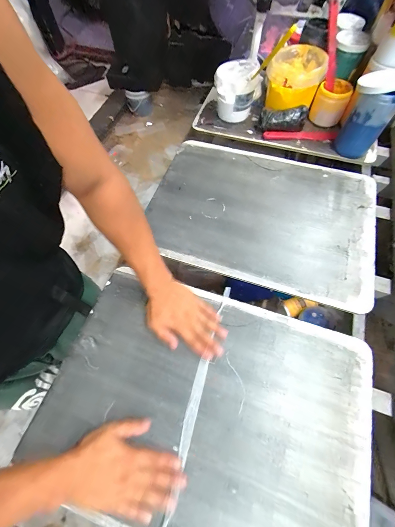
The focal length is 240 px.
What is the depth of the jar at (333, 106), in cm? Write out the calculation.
Endpoints: (340, 79), (320, 127)
Physical size: about 16.1 cm
Size in pixels = sqrt((340 - 320)^2 + (127 - 79)^2) = 52 px
Depth = focal length * physical size / size in pixels = 240 * 16.1 / 52 = 74.3 cm
